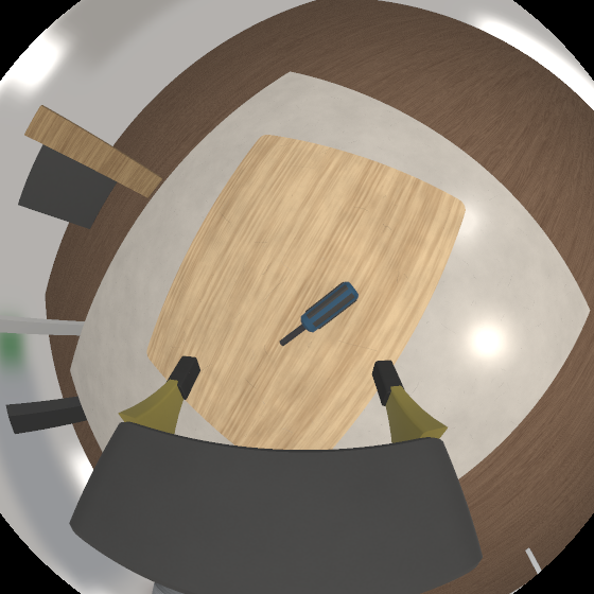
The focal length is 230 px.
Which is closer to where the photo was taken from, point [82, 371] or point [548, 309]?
point [548, 309]
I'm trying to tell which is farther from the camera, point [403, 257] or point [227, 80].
point [227, 80]
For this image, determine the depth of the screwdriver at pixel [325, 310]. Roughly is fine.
23 cm
